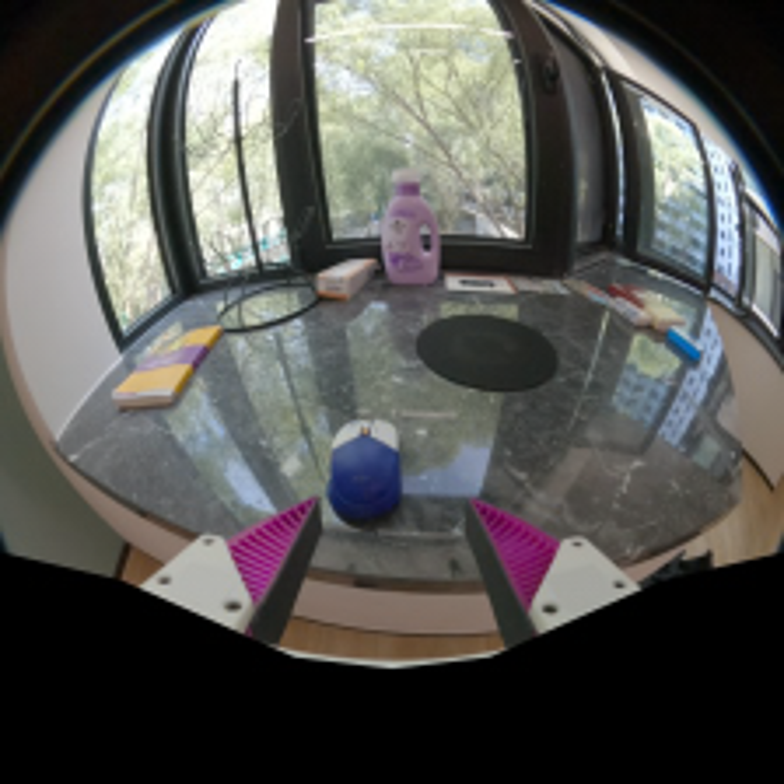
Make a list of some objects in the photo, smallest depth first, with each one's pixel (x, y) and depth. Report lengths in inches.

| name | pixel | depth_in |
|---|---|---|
| blue computer mouse | [365, 477] | 9.1 |
| yellow book | [159, 386] | 15.6 |
| black round mat | [477, 351] | 17.2 |
| yellow book | [197, 337] | 20.6 |
| white cardboard box | [341, 281] | 23.7 |
| purple detergent bottle | [404, 260] | 24.8 |
| white card | [456, 281] | 26.4 |

